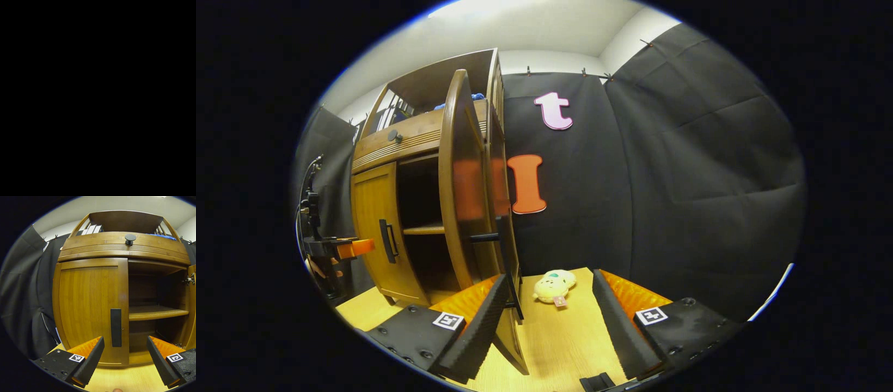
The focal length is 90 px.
Input: Could you check which is nearer to the camera, the spot at (53,304) or the shoe cabinet near (121,286)? Answer in JSON.
Output: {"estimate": "shoe cabinet near (121,286)"}
Input: Tell me how far it is between the shoe cabinet near (121,286) and the spot at (147,244). Report lengths in inches. Answer in JSON.
Output: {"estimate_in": 8.5}
Input: Using depth, how far is the spot at (137,268) from the spot at (53,304)? Report lengths in inches. Answer in JSON.
Output: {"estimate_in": 16.0}
Input: Depth of the spot at (147,244) from the viewer? Report lengths in inches. Answer in JSON.
Output: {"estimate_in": 9.5}
